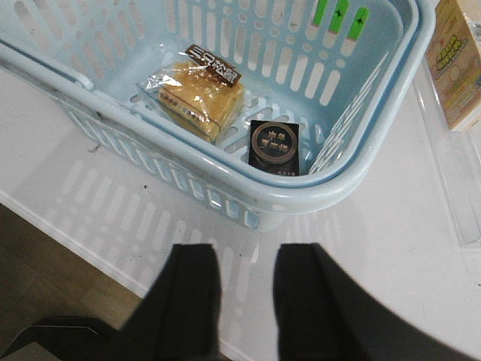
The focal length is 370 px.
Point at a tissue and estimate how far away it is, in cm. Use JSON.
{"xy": [275, 146], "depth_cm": 39.6}
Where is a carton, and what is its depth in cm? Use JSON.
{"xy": [457, 64], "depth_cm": 43.1}
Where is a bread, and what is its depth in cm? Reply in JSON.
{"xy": [198, 94], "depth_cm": 39.9}
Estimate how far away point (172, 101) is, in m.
0.392
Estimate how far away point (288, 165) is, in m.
0.389
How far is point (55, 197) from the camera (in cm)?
39.6
